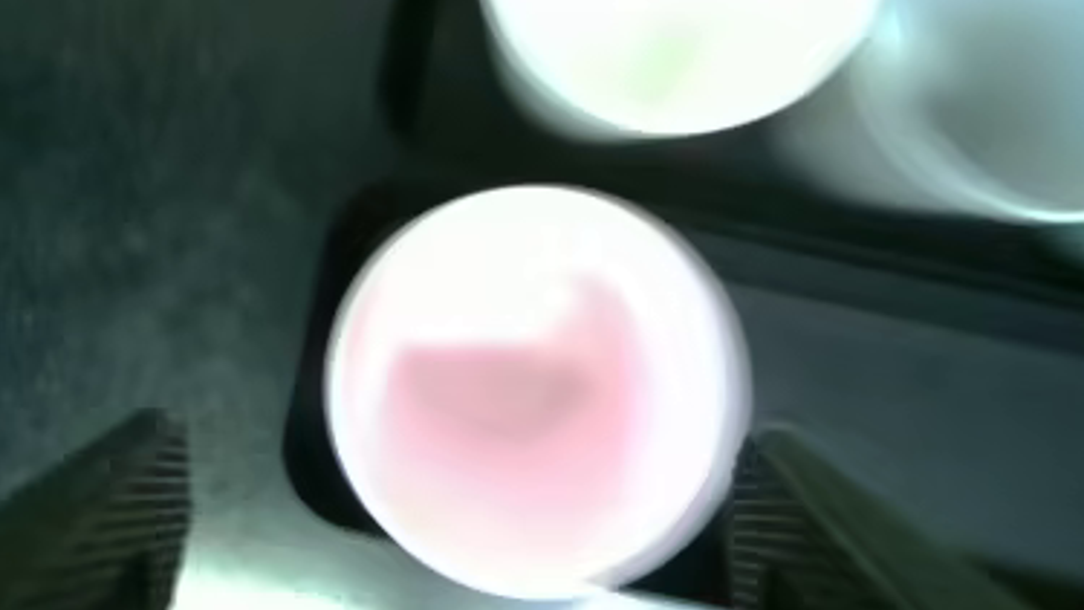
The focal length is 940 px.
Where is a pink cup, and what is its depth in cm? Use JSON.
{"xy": [553, 495], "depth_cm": 18.8}
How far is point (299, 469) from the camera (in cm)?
26.3
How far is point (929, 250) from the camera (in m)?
0.246
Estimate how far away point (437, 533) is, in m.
0.180
